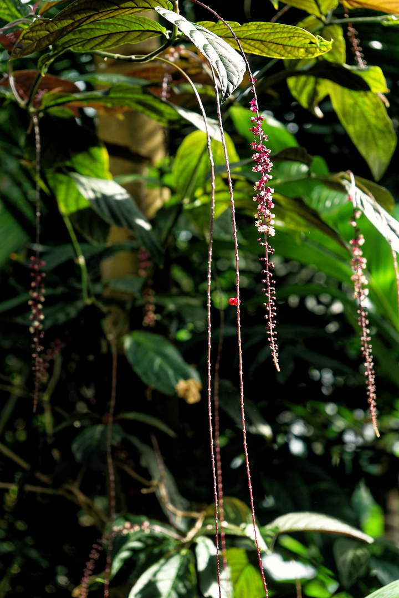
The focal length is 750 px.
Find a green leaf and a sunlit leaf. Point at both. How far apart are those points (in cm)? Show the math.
Green leaf: pixel (117, 102), depth ≈ 90.2 cm
Sunlit leaf: pixel (271, 39), depth ≈ 67.8 cm
Offset in the image plane ≈ 16.3 cm
Depth offset = 90.2 - 67.8 = 22.4 cm
Straight-line distance = √(offset in the image plane² + depth offset²) = √(16.3² + 22.4²) = 27.7 cm
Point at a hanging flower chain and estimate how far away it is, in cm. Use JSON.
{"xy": [264, 219], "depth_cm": 65.1}
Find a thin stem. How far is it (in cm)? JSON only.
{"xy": [80, 260], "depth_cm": 97.3}
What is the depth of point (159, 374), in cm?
94.9
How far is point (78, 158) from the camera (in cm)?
94.3
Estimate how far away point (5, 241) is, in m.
1.229
